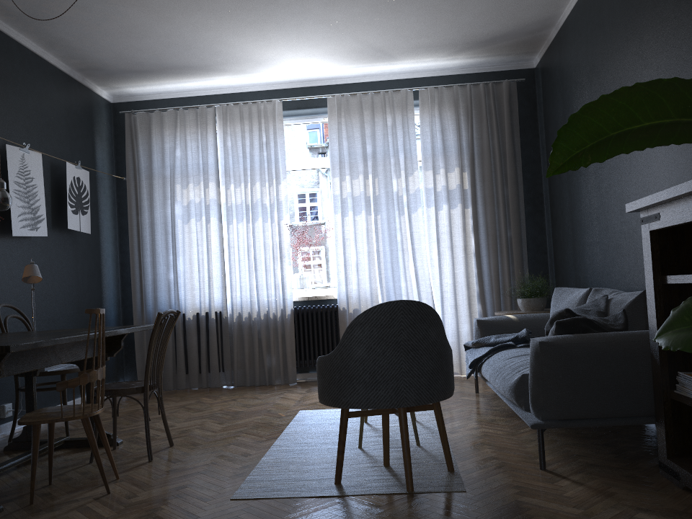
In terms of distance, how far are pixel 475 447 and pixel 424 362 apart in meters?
0.90

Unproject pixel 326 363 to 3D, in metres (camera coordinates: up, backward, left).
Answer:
(-0.46, -2.82, 0.08)

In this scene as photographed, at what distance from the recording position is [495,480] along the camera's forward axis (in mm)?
2764

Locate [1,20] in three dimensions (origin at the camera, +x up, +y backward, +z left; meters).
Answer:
(1.76, -4.74, 2.53)

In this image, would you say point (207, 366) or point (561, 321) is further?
point (207, 366)

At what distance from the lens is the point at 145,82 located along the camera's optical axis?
623 cm

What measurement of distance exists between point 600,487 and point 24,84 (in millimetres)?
4896

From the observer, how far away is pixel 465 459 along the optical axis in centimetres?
312

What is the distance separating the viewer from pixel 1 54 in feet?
15.6

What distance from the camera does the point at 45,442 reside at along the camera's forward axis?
3.94 meters

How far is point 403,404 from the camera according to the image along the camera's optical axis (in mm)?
2692

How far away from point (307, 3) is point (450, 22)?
1.25 m

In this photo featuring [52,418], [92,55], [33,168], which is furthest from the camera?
[92,55]

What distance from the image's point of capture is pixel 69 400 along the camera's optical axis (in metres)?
5.39

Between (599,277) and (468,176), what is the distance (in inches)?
72.5

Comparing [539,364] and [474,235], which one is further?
[474,235]

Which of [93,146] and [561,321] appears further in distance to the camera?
[93,146]

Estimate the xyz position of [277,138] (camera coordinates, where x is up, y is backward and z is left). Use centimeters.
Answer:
(119, -626, 67)

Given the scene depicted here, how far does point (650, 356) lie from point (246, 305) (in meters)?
4.13

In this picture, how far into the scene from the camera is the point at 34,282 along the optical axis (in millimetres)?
4065

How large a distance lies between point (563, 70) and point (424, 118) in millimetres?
1370

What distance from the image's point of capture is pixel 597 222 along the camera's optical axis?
4.68 metres

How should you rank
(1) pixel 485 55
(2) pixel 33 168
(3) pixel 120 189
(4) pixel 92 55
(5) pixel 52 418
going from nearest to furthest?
(5) pixel 52 418, (2) pixel 33 168, (4) pixel 92 55, (1) pixel 485 55, (3) pixel 120 189
